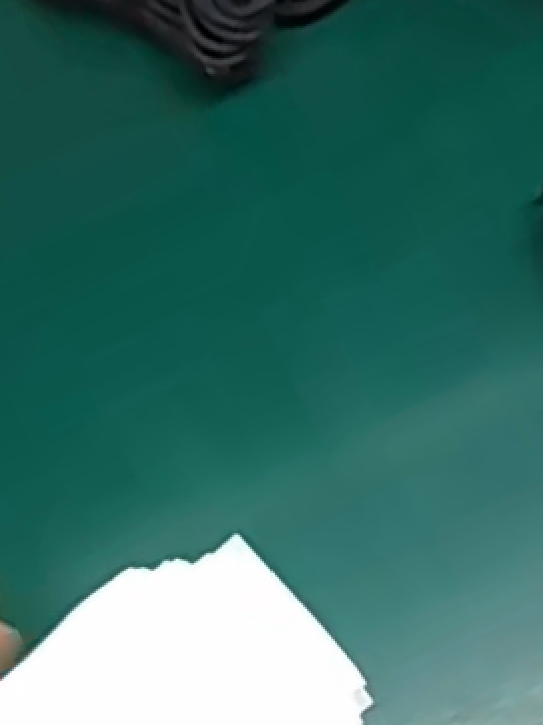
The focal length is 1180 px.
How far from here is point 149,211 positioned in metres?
0.526

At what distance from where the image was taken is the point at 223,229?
525mm

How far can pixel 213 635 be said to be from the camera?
39.9cm

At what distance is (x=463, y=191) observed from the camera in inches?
19.62

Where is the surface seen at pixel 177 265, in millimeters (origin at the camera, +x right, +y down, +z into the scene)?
(-42, -42, 525)

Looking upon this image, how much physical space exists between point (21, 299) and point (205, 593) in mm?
176

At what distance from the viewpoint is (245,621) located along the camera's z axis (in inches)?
15.76

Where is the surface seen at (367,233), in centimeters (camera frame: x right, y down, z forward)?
(4.1, -5.4, 51.2)

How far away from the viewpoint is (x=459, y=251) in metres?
0.501

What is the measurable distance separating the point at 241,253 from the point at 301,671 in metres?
0.203

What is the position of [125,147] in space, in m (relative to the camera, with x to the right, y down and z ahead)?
(-0.064, -0.093, 0.527)

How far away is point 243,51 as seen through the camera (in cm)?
47.6

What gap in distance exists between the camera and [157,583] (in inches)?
15.96

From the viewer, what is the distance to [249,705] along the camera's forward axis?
1.274ft
